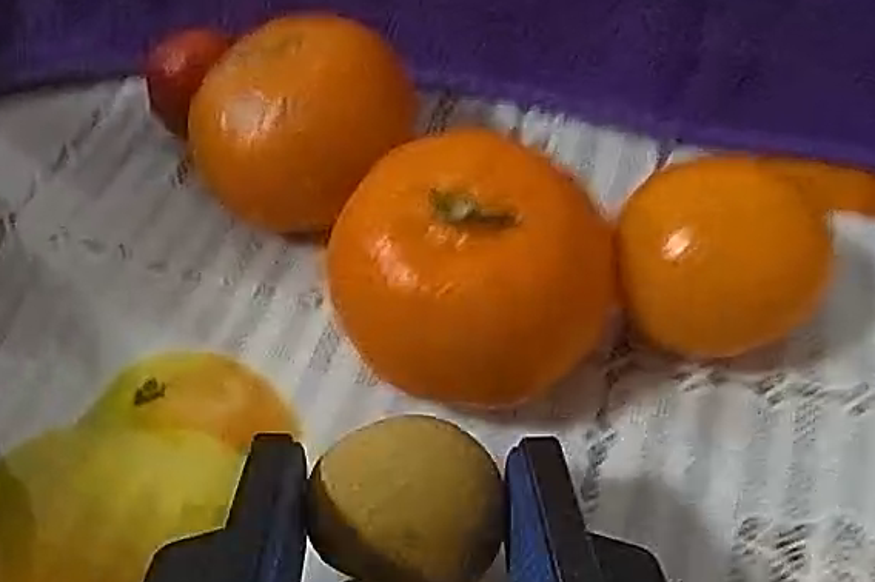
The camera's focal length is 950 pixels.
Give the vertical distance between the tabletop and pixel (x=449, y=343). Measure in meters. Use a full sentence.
Relative to the tabletop, the height of pixel (x=449, y=343) is 0.023 meters.
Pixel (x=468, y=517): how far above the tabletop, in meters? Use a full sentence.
Relative to the tabletop, the height of pixel (x=468, y=517) is 0.021 meters.
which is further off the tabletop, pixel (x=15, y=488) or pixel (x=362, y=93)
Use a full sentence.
Of pixel (x=15, y=488) and pixel (x=362, y=93), pixel (x=362, y=93) is higher.
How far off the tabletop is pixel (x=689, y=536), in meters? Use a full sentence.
Measured up from the tabletop, pixel (x=689, y=536) is at 0.000 meters.
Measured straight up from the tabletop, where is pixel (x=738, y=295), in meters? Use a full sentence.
Pixel (x=738, y=295) is 0.019 meters above the tabletop.
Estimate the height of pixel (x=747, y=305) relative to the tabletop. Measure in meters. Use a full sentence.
Measured up from the tabletop, pixel (x=747, y=305) is at 0.018 meters.
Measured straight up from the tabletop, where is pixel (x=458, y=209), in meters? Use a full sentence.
Measured up from the tabletop, pixel (x=458, y=209) is at 0.034 meters.
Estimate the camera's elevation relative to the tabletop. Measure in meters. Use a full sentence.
The lens's height over the tabletop is 0.127 meters.
